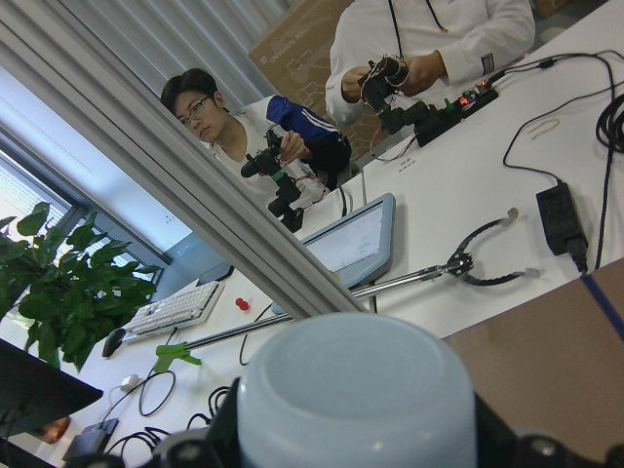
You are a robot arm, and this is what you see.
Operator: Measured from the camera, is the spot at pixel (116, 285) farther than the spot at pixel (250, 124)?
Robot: Yes
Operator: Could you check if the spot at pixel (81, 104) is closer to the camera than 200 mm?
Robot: No
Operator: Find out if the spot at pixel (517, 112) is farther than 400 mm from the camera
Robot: Yes
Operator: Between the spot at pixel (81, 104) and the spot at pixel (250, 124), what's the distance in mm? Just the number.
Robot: 1228
